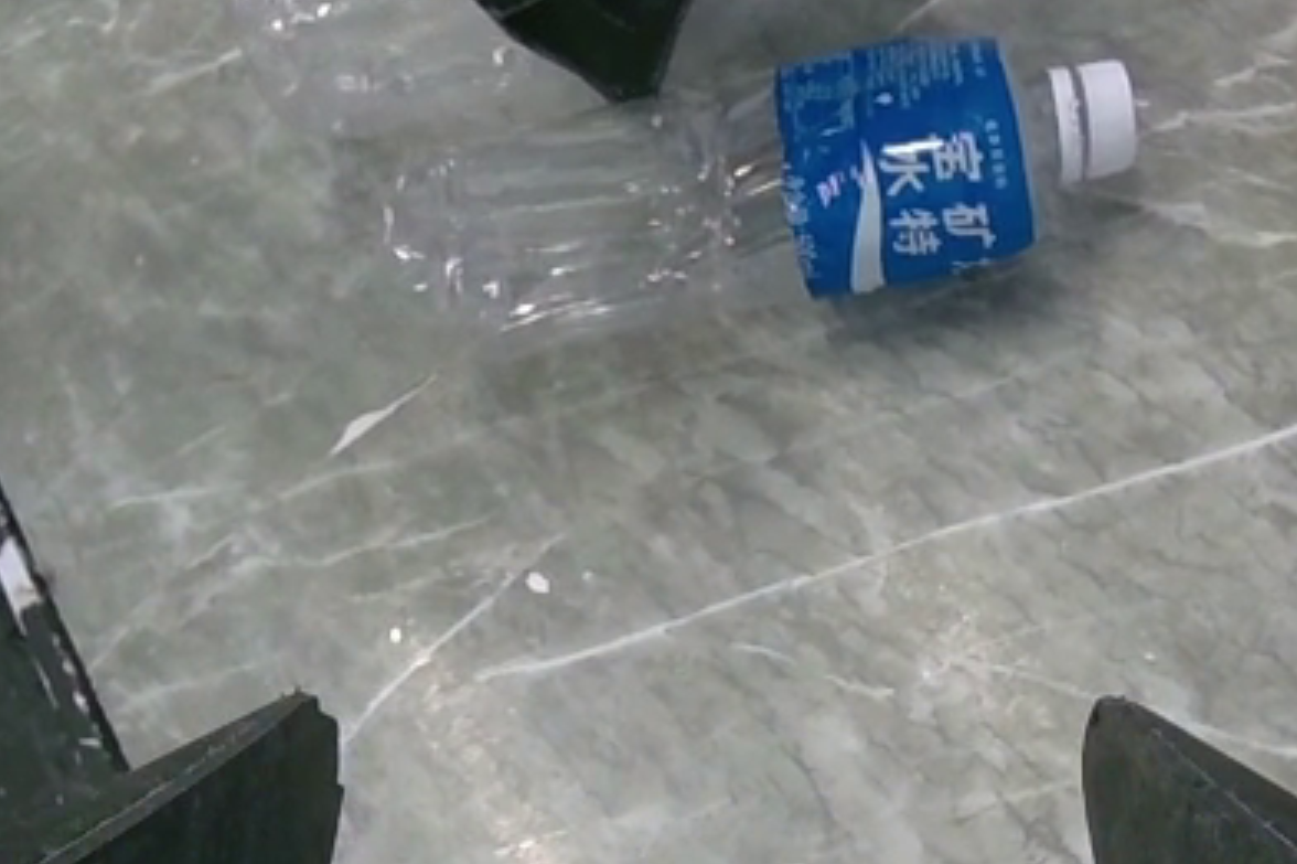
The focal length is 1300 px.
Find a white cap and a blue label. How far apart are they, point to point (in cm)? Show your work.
White cap: at (1093, 97), depth ≈ 34.6 cm
Blue label: at (908, 173), depth ≈ 33.9 cm
Difference in the image plane ≈ 5.5 cm
Depth difference = 34.6 − 33.9 = 0.7 cm
Straight-line distance = √(difference in the image plane² + depth difference²) = √(5.5² + 0.7²) = 5.5 cm
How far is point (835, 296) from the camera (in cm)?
39.0
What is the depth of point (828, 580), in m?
0.359
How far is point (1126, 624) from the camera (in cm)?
33.5
